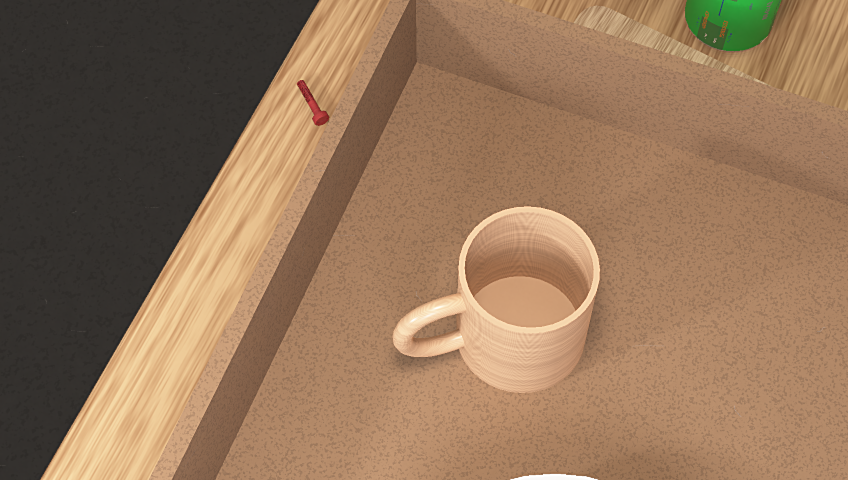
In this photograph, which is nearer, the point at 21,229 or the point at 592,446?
the point at 592,446

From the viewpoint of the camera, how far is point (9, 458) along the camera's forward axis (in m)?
1.507

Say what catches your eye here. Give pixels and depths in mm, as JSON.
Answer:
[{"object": "mug", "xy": [520, 290], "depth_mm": 812}]

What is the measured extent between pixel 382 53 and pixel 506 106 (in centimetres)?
10.1

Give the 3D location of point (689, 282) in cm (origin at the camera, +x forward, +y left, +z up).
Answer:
(81.8, -14.5, -2.3)

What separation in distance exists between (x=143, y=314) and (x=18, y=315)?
0.813 metres

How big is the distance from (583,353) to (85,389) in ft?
2.833

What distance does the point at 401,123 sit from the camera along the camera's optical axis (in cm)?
86.6

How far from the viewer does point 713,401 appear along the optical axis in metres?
0.787

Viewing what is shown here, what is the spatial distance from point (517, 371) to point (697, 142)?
7.13 inches

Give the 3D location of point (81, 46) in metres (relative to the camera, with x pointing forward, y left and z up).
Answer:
(1.736, 0.397, 0.224)

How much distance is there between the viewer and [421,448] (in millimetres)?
775

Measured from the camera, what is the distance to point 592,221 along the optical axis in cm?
83.6

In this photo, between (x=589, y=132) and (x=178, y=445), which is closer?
(x=178, y=445)

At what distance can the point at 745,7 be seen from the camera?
0.848m

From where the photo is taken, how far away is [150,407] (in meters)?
0.790

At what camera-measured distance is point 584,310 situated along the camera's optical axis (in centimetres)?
72.5

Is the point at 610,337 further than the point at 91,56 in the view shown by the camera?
No
